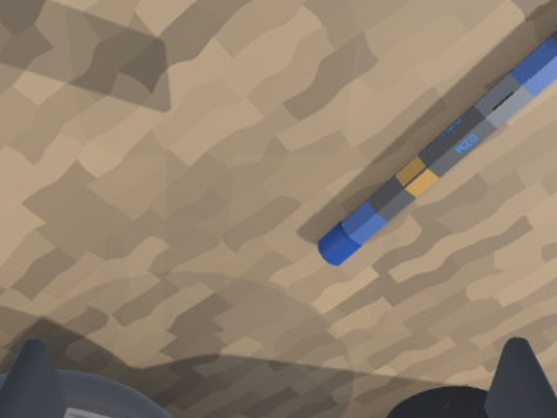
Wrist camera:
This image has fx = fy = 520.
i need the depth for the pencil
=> Approx. 0.142 metres.
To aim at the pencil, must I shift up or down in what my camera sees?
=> Up.
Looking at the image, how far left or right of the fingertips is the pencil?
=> Right by 0.057 metres.
